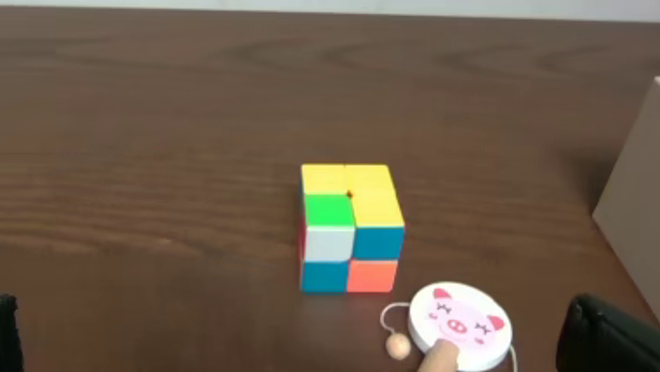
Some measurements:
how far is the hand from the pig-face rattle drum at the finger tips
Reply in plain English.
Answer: The straight-line distance between the gripper tips and the pig-face rattle drum is 21.2 cm.
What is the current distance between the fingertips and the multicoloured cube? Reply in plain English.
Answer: The gap from the gripper tips to the multicoloured cube is around 18.8 cm.
